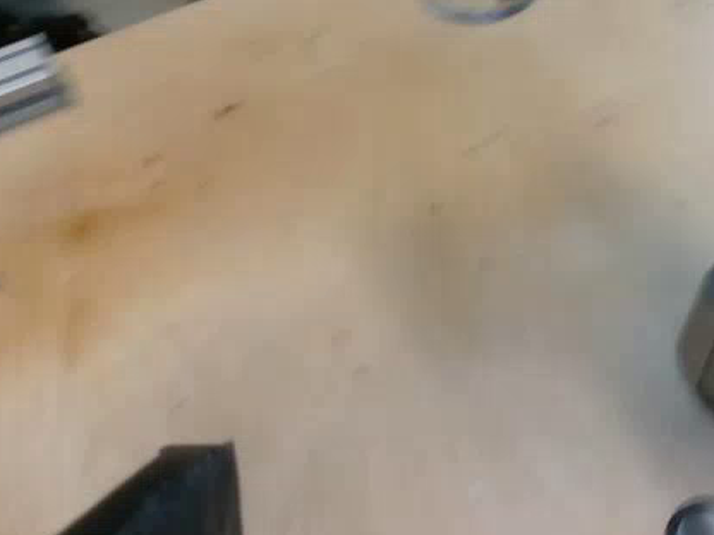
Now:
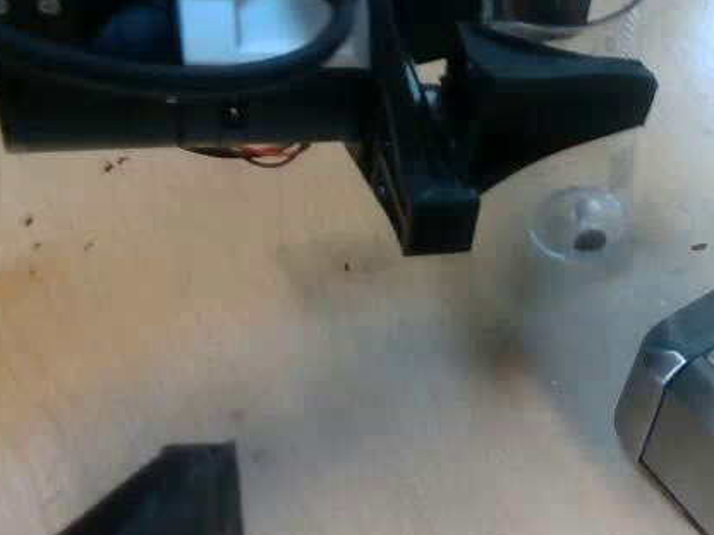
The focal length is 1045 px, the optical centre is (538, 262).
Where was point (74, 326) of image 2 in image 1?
[192, 255]
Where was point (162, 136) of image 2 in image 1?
moved
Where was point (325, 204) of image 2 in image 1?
[413, 150]
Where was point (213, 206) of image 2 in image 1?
[313, 150]
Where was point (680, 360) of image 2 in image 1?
out of view
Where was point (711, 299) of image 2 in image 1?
out of view
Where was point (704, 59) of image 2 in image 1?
out of view
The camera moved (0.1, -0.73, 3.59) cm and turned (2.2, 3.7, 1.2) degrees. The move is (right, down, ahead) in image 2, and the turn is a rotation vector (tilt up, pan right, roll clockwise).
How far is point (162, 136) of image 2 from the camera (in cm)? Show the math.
Match in image 1: it moved, so can't triangulate
Estimated depth ≈ 27.9 cm
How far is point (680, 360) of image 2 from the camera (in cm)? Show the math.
Match in image 1: out of view, so can't triangulate
Estimated depth ≈ 32.7 cm
